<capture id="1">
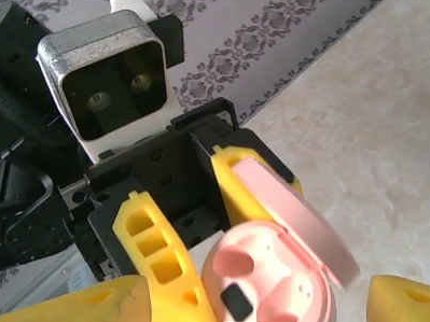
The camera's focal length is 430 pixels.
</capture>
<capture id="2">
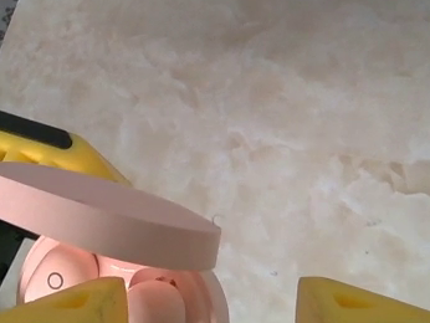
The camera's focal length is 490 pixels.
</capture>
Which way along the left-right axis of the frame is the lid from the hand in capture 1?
right
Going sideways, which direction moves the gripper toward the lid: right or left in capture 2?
left
